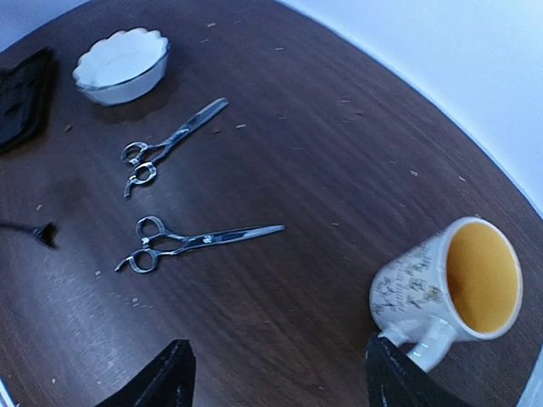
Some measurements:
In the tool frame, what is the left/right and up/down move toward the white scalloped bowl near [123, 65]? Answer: In the end effector's frame, pointing the fingers straight at the white scalloped bowl near [123, 65] calls for a shift of 0.230 meters to the left and 0.131 meters up.
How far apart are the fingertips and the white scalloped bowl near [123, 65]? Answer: The white scalloped bowl near [123, 65] lies roughly 0.433 meters from the fingertips.
